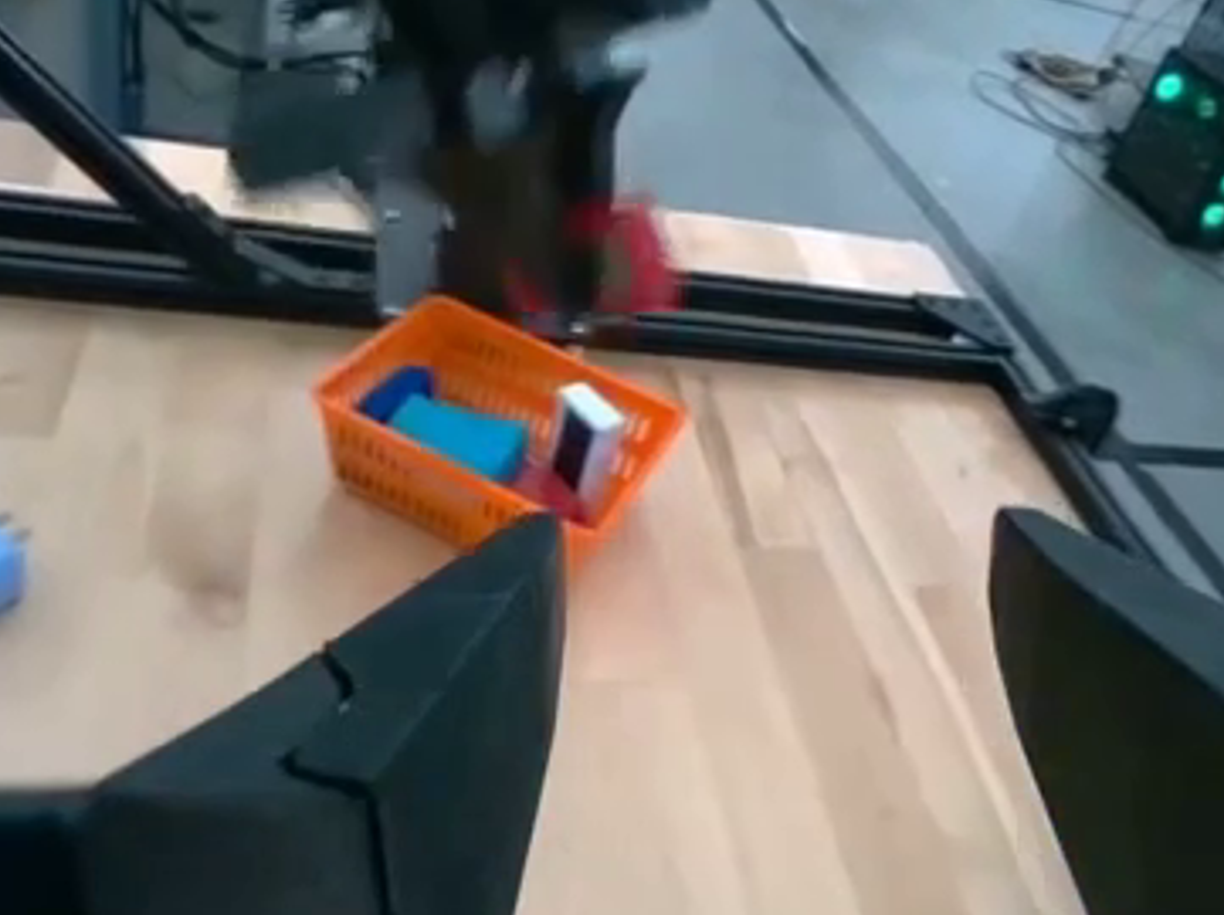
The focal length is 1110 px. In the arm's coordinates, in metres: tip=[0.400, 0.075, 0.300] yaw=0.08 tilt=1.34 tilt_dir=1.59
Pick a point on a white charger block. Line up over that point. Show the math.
White charger block: pixel (591, 418)
Where the gripper would land: below the picture
Gap right in the picture: about 0.003 m
Gap up in the picture: about 0.342 m
Picture right, in the arm's axes = (cos(yaw), sin(yaw)) = (cos(0.08), sin(0.08)) = (0.997, 0.080)
Picture up, in the arm's axes = (-sin(yaw), cos(yaw)) = (-0.080, 0.997)
Move = gap right * picture right + gap up * picture up = 0.003 * (0.997, 0.080) + 0.342 * (-0.080, 0.997) = (-0.024, 0.341) m
New position = tip + move = (0.400, 0.075) + (-0.024, 0.341) = (0.376, 0.416) m
Distance to move = sqrt((-0.024)^2 + 0.341^2) = 0.342 m
Lined up to begin with (within 0.02 m)? 0.342 >= 0.02, so no
